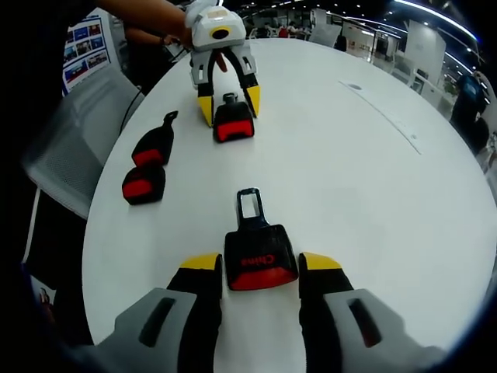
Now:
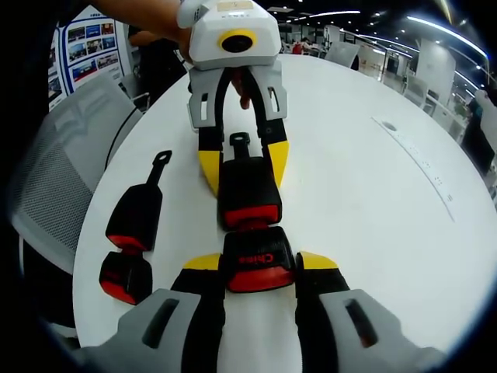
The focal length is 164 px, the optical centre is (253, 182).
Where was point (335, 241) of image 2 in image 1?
[296, 143]
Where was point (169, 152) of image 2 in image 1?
[176, 112]
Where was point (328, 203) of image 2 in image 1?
[290, 125]
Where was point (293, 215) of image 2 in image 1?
[264, 131]
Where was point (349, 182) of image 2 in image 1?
[308, 115]
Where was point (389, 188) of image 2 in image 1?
[344, 120]
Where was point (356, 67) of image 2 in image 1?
[344, 49]
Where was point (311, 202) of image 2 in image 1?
[277, 125]
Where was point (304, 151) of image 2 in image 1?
[275, 100]
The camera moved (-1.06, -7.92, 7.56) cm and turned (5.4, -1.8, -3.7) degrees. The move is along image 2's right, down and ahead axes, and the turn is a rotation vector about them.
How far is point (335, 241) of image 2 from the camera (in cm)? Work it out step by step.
Match in image 1: (296, 143)
Lens distortion: too large to triangulate
Depth by eye ≈ 12.7 cm
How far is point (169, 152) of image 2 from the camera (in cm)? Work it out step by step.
Match in image 1: (176, 112)
Lens distortion: too large to triangulate
Depth by eye ≈ 22.4 cm
